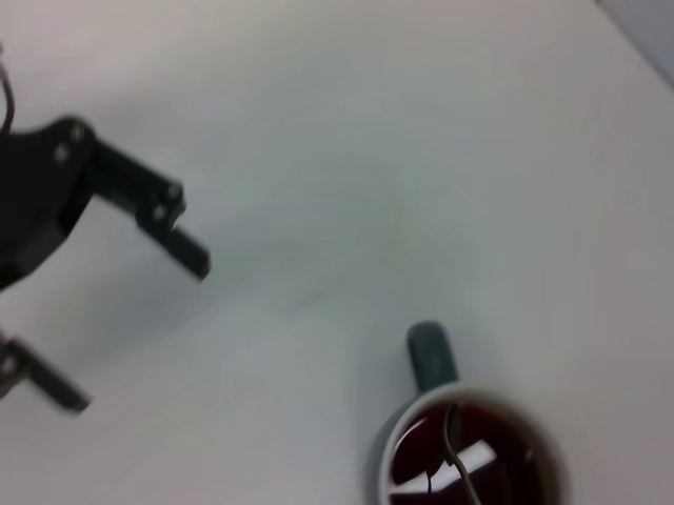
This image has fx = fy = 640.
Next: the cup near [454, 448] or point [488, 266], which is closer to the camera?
the cup near [454, 448]

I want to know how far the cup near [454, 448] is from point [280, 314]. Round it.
about 5 inches

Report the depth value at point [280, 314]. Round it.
about 15 inches

